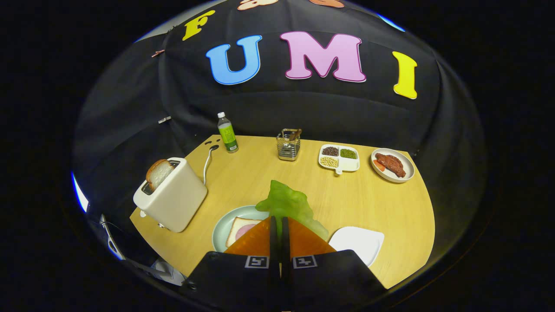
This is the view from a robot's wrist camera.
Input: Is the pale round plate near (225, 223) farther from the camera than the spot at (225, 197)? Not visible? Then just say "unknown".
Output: No.
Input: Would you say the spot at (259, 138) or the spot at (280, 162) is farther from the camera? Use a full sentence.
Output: In terms of distance to the camera, between the spot at (259, 138) and the spot at (280, 162) the larger belongs to the spot at (259, 138).
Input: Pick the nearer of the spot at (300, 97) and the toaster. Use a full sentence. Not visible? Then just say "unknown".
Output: Weighing the spot at (300, 97) against the toaster for camera distance, the nearer is the toaster.
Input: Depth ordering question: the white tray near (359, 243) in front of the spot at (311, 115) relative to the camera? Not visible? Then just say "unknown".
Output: Yes.
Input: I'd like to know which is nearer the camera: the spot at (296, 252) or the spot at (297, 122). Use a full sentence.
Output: In the depth comparison of the spot at (296, 252) and the spot at (297, 122), the closer one is the spot at (296, 252).
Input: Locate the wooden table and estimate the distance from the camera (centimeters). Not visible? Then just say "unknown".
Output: (243, 178), 51.5 cm
